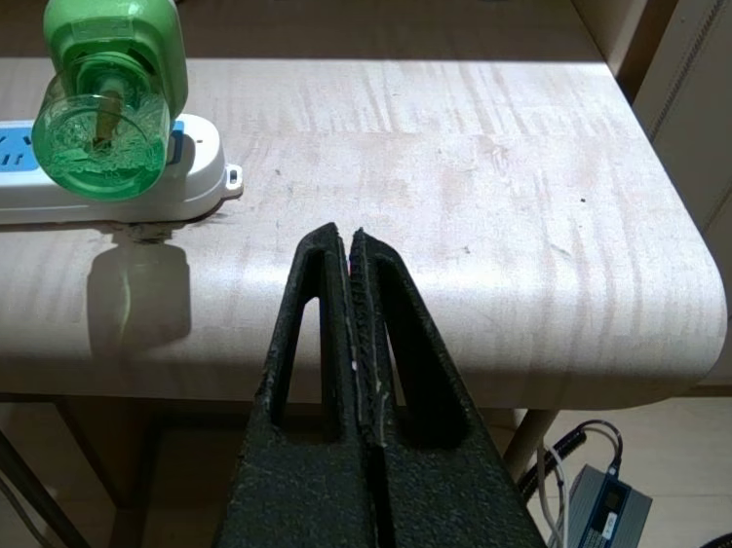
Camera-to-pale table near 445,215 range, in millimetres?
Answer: About 318 millimeters
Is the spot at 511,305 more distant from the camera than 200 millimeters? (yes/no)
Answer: Yes
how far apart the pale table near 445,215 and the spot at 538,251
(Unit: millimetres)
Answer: About 47 millimeters
